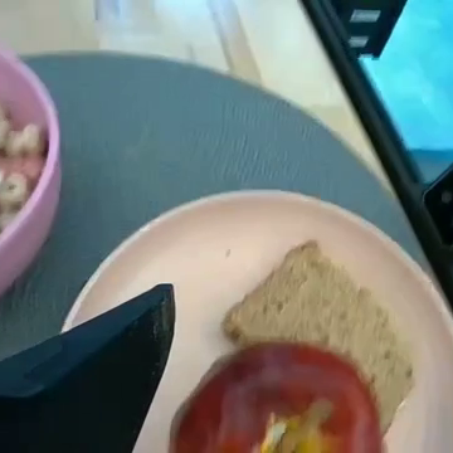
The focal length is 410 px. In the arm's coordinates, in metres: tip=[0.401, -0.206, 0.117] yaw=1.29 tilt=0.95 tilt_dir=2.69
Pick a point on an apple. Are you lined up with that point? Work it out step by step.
Apple: at (278, 403)
Where the gripper would land if lowered vertically: (290, 342)
Offset right in the picture ≈ -0.005 m
Offset up in the picture ≈ -0.020 m
Picture right, in the arm's axes = (cos(yaw), sin(yaw)) = (cos(1.29), sin(1.29)) = (0.277, 0.961)
Picture up, in the arm's axes = (-sin(yaw), cos(yaw)) = (-0.961, 0.277)
Move = offset right × picture right + offset up × picture up = -0.005 × (0.277, 0.961) + (-0.020) × (-0.961, 0.277) = (0.018, -0.010) m
Target = tip + move = (0.401, -0.206) + (0.018, -0.010) = (0.419, -0.216) m
Distance to move = √(0.018² + (-0.010)²) = 0.021 m
Lined up (within 0.02 m)? 0.021 ≥ 0.02, so no
